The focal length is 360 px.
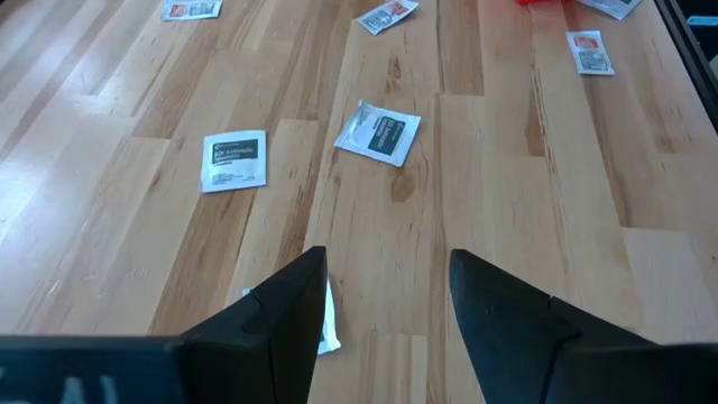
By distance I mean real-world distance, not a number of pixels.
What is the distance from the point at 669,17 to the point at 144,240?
0.529 meters

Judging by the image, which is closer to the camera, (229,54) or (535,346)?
(535,346)

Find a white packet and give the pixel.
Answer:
(327, 320)

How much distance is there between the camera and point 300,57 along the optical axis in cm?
35.6

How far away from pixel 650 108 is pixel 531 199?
15.1 cm

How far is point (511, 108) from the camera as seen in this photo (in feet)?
1.034

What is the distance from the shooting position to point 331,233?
10.24 inches

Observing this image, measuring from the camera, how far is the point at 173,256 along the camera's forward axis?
255 millimetres

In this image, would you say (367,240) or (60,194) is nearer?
(367,240)

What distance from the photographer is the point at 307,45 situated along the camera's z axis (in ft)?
1.198

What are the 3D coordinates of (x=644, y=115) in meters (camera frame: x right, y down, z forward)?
(0.241, -0.077, 0.307)

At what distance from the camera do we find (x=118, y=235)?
0.866 feet

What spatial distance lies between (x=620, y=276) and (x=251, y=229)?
25.4cm

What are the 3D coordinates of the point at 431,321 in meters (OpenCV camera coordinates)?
(0.044, 0.073, 0.228)

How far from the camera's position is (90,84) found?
346 mm

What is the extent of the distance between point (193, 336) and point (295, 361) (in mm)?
22

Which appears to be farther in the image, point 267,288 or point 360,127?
point 360,127

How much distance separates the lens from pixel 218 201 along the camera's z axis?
0.906 ft
